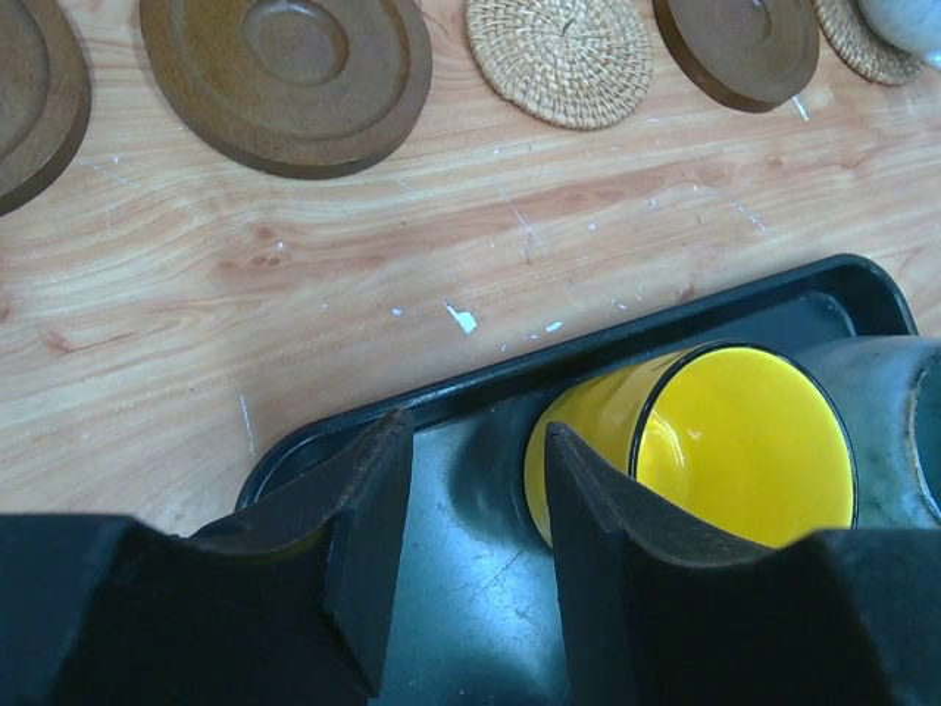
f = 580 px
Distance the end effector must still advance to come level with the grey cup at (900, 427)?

1.2 inches

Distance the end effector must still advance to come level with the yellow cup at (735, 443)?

1.6 inches

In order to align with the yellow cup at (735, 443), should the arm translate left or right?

Right

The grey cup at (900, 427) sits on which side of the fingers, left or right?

Right

